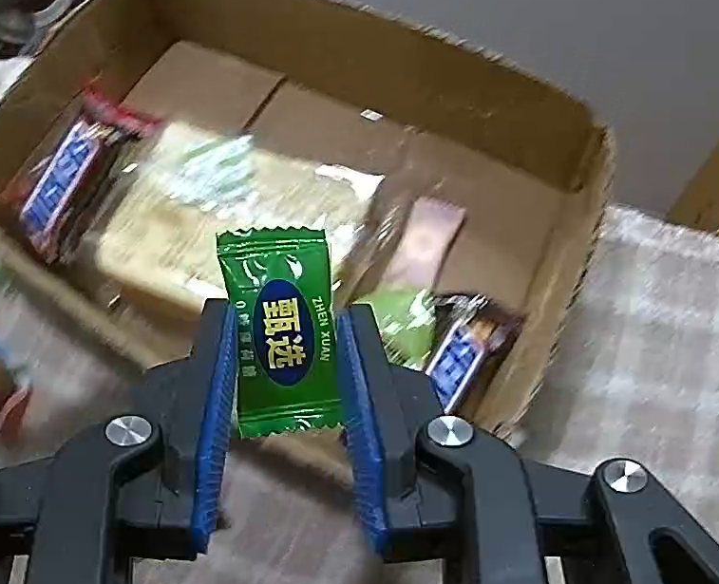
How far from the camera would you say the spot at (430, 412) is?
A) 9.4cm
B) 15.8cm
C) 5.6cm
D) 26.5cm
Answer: A
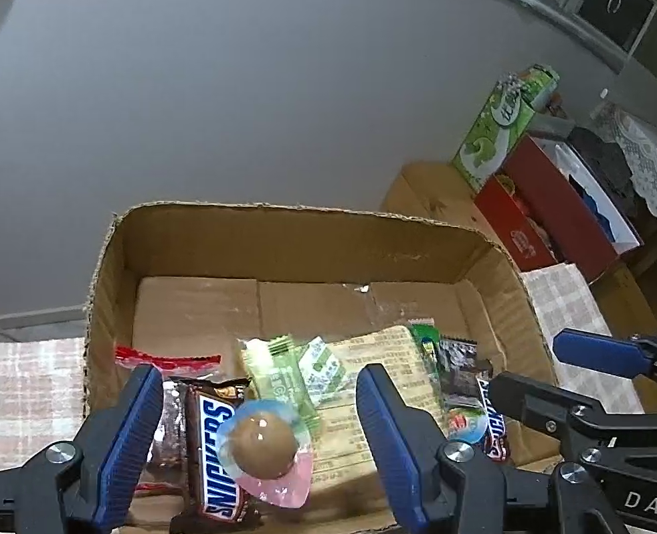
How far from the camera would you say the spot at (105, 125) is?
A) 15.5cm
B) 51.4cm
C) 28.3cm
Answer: B
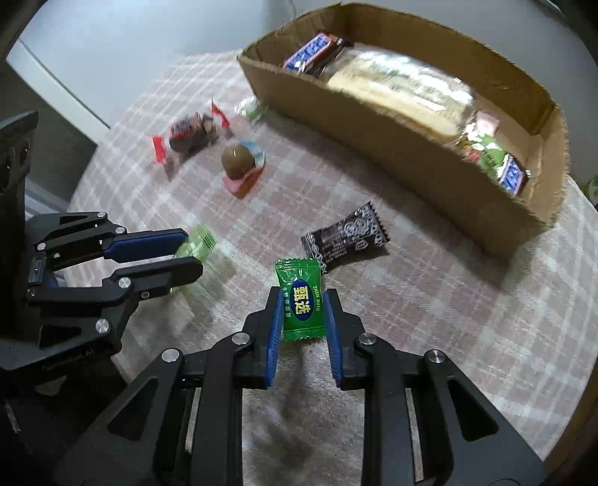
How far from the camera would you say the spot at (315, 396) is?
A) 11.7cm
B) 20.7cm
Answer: A
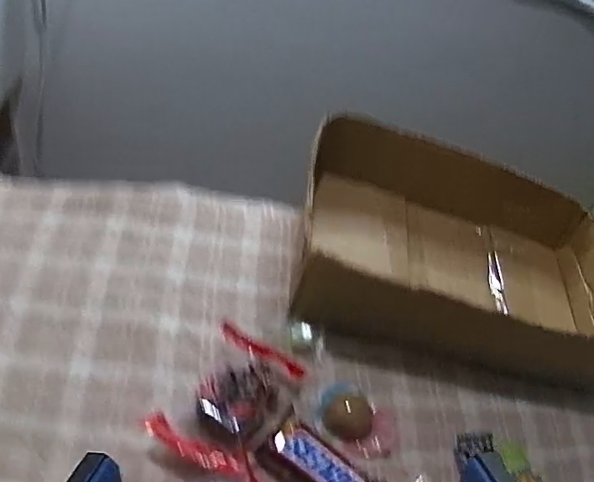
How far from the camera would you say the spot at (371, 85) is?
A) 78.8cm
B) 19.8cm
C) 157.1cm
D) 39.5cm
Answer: A
